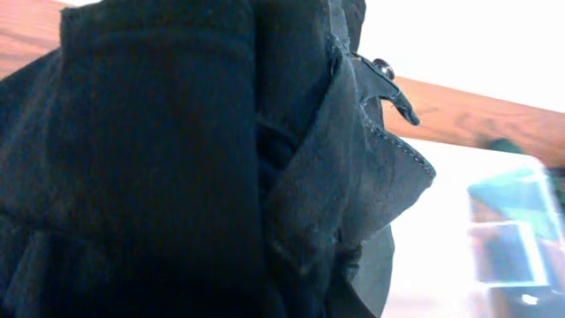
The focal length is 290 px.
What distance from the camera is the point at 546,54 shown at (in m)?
0.553

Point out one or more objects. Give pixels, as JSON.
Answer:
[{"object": "cloth", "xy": [177, 168]}]

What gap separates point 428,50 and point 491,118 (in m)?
0.266

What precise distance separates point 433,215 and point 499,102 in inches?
15.63

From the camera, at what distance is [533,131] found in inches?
27.06

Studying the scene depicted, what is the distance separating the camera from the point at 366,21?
0.463 meters

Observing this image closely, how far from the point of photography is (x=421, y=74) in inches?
23.68

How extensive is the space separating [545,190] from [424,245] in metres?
0.186

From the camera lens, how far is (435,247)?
478 millimetres

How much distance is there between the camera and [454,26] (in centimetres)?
47.8

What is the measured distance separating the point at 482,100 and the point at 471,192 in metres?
0.264

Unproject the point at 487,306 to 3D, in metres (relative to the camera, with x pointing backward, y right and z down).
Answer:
(-0.468, 0.335, 0.241)

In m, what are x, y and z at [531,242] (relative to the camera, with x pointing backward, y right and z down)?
(-0.422, 0.367, 0.123)

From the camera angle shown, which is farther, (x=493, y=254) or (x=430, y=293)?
(x=493, y=254)

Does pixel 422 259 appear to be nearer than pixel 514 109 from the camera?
Yes

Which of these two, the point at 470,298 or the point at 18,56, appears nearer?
the point at 18,56

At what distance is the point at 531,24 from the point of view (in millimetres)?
483

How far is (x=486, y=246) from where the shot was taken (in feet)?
1.668
